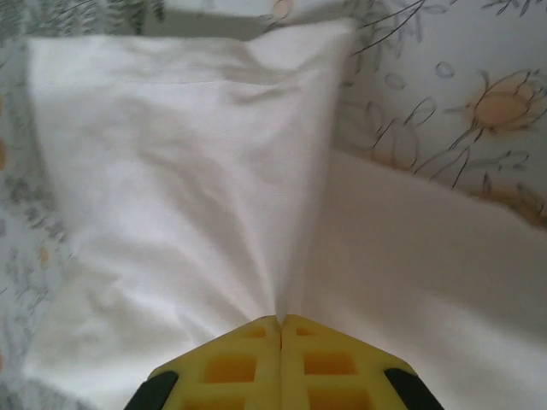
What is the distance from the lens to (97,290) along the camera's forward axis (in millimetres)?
160

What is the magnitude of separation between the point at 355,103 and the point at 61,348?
0.17 meters

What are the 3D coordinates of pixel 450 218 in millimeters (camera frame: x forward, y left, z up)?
(106, -56, -4)

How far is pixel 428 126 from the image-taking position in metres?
0.11

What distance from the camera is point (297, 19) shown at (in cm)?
13.1

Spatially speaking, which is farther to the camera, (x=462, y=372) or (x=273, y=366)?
(x=462, y=372)

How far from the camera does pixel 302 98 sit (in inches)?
4.77

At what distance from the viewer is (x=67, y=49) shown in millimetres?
154

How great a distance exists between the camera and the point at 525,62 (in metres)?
0.10

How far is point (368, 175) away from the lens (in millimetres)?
121

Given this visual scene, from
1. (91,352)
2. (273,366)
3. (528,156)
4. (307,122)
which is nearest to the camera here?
(273,366)

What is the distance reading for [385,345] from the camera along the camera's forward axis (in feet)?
0.38

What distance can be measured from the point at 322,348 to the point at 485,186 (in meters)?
0.07

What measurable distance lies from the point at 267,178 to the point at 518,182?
82 millimetres

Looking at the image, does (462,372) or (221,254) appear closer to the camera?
(462,372)

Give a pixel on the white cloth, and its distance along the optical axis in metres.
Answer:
[179,171], 0.144 metres

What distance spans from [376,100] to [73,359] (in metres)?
0.17

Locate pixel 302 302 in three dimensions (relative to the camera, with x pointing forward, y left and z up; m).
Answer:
(0.132, -0.010, -0.039)
